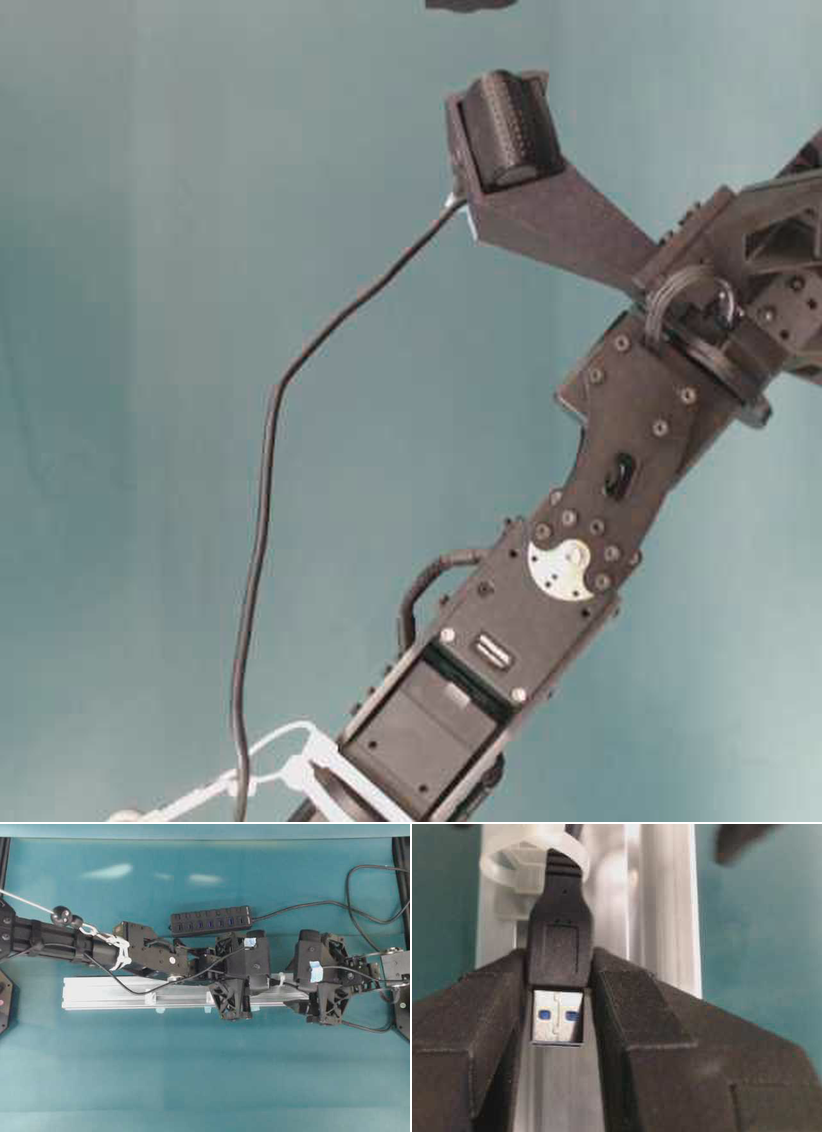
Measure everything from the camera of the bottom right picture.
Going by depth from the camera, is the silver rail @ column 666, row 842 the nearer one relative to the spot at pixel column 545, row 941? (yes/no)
No.
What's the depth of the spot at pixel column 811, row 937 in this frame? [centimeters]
Roughly 20.7 cm.
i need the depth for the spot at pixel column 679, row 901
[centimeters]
Roughly 18.4 cm.
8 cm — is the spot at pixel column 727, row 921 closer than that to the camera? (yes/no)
No.
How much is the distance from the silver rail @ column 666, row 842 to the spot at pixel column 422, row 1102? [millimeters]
Roughly 129 mm.
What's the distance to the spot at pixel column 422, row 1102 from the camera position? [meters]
Roughly 0.075 m.
